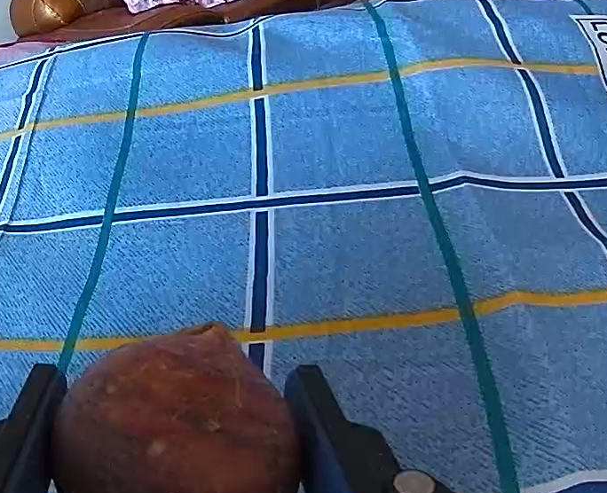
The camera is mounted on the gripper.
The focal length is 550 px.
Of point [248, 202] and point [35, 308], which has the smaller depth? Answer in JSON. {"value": "point [35, 308]"}
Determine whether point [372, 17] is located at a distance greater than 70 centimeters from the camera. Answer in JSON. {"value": false}
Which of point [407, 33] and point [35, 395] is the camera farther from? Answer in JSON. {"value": "point [407, 33]"}
